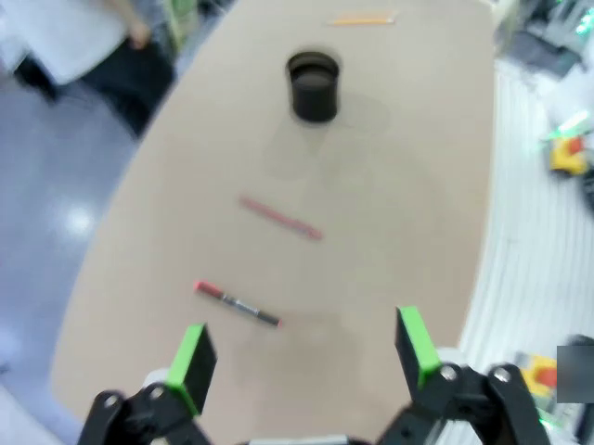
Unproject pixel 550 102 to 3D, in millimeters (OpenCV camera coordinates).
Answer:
(661, -330, 657)

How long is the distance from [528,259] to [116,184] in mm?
1809

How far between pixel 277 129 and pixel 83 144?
175.5 cm

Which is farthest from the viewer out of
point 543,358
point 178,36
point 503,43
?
point 178,36

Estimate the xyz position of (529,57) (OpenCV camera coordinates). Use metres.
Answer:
(1.610, -1.193, 1.722)

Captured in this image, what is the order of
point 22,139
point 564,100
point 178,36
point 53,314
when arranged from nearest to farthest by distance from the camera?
1. point 564,100
2. point 53,314
3. point 178,36
4. point 22,139

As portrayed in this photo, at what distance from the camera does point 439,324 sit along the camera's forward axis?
441mm

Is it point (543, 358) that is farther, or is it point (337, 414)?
point (543, 358)

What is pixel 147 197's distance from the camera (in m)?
0.525

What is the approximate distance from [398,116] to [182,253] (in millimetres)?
422

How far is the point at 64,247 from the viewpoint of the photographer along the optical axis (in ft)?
5.048

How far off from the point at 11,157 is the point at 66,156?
65.0cm

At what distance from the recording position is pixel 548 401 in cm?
46.4

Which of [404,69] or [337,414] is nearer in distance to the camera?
[337,414]

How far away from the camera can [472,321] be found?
562mm

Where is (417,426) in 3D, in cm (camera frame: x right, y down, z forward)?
(3.0, 5.0, 7.1)

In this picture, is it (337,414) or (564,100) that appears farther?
(564,100)

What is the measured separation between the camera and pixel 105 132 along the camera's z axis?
1.718 meters

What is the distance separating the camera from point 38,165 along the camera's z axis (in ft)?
5.602

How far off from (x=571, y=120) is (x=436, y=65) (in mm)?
399

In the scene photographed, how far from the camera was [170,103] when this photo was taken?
57.9 cm

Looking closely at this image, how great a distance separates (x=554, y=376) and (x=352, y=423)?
37.5 centimetres

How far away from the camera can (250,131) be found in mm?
548
